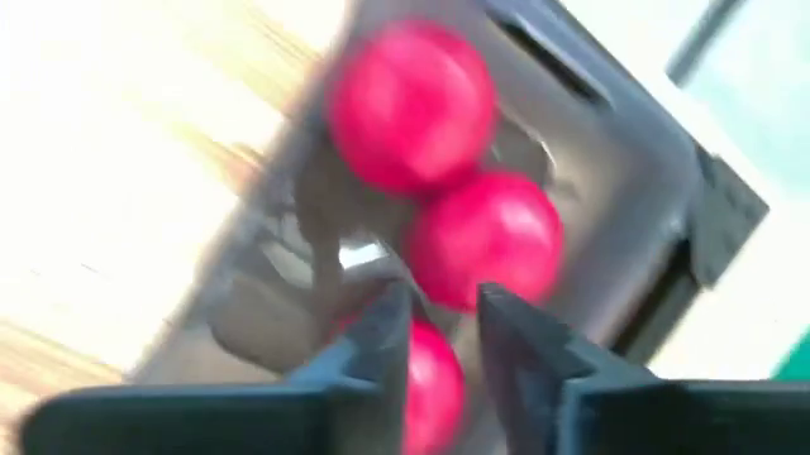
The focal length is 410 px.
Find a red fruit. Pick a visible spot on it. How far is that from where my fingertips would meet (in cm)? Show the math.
Where the fingertips would meet: pixel (452, 298), depth ~ 10.9 cm
Red fruit: pixel (485, 239), depth ~ 16.2 cm
Ahead = object depth - fingertip depth = 16.2 - 10.9 = 5.3 cm
Right of the fingertips ~ 1.8 cm
Down from the fingertips ~ -1.4 cm
Distance = sqrt(ahead**2 + right**2 + down**2) = sqrt(5.3**2 + 1.8**2 + (-1.4)**2) = 5.8 cm
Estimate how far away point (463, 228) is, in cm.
16.3
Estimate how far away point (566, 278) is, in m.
0.241
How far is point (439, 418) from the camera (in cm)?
16.9
